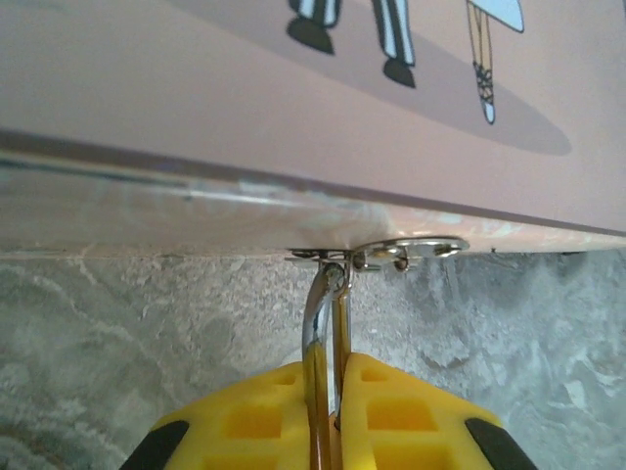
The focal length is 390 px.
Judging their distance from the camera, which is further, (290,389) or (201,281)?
(201,281)

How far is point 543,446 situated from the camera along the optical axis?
9.32 inches

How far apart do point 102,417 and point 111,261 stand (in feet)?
0.131

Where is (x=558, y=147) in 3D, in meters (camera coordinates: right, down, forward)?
(0.050, -0.018, 0.080)

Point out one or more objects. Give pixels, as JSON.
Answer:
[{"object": "hasp", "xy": [411, 248]}]

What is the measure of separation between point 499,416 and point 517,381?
2.9 cm

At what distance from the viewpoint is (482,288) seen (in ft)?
0.707

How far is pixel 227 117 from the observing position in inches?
1.47

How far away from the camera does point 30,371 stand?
9.0 centimetres

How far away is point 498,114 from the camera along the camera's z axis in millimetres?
67

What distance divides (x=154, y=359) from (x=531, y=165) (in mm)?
105

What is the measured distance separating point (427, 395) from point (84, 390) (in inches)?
3.31

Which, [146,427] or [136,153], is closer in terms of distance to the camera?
[136,153]

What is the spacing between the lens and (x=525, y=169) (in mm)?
70

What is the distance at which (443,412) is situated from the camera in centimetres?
6.5

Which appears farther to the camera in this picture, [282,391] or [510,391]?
[510,391]

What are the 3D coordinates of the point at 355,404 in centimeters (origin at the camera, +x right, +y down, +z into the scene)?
(0.7, 3.0, 6.8)

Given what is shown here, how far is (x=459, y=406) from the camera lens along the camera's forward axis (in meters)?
0.066
